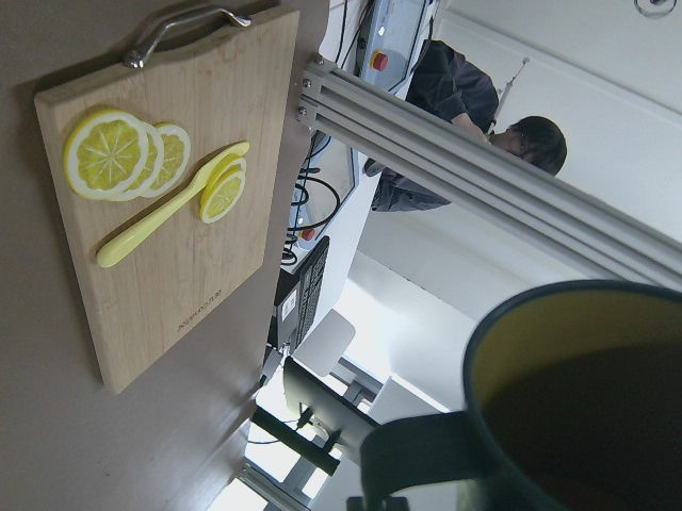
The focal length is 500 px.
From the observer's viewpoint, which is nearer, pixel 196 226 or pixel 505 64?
pixel 196 226

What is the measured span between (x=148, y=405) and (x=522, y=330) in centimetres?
57.6

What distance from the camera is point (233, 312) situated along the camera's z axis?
70.0 cm

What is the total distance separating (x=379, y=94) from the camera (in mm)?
496

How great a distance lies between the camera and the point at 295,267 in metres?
1.199

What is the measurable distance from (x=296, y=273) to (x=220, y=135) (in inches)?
32.10

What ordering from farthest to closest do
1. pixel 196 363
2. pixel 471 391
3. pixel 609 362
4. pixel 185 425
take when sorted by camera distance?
pixel 185 425 > pixel 196 363 > pixel 609 362 > pixel 471 391

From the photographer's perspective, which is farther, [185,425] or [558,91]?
[558,91]

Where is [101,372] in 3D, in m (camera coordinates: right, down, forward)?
(-0.228, 0.108, 0.472)

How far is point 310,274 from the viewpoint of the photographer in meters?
1.234

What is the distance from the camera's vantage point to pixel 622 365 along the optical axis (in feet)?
0.506

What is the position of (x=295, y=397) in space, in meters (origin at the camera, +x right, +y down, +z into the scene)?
(-0.107, 0.324, 1.152)

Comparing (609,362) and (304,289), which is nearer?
(609,362)

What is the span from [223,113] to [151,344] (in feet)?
0.812

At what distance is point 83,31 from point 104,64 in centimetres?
2.5

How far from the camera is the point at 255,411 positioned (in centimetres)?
119.8

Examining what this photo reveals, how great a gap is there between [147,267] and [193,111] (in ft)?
0.462

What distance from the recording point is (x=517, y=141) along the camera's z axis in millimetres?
1525

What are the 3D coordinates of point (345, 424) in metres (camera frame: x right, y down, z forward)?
(0.009, 0.354, 1.058)

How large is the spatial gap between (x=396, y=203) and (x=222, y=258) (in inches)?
48.01

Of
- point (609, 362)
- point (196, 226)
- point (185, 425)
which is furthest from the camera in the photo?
point (185, 425)

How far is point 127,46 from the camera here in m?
0.307

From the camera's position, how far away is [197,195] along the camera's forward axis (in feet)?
1.408
